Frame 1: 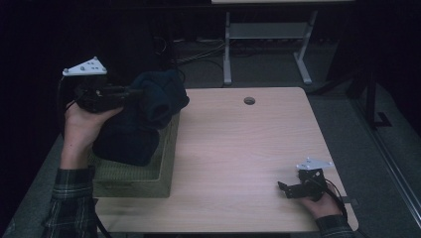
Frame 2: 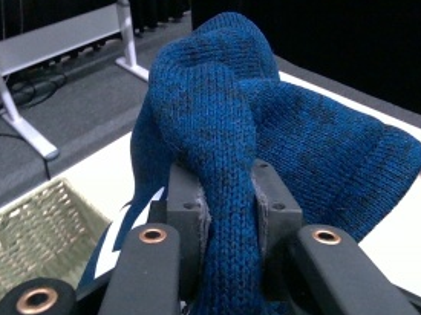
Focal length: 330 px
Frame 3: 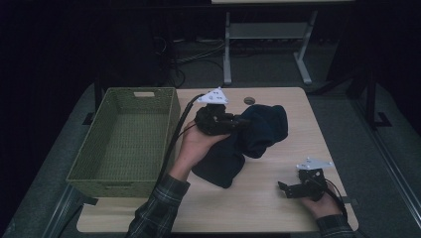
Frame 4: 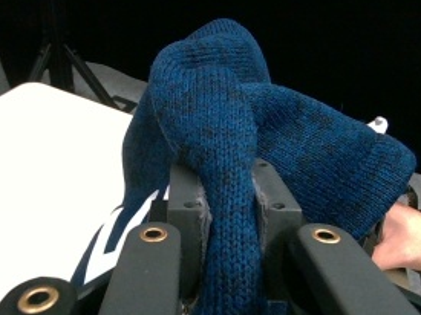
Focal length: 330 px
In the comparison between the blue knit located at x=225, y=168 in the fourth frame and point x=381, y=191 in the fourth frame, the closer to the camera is the blue knit located at x=225, y=168 in the fourth frame.
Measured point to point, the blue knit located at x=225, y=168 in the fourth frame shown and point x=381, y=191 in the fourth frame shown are 0.067m apart.
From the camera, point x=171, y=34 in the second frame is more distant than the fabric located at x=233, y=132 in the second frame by 2.349m.
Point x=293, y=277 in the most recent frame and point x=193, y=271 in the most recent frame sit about 0.023m from each other.
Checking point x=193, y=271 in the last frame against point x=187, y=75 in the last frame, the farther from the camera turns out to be point x=187, y=75 in the last frame.
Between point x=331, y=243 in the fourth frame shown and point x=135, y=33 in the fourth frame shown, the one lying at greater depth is point x=135, y=33 in the fourth frame shown.
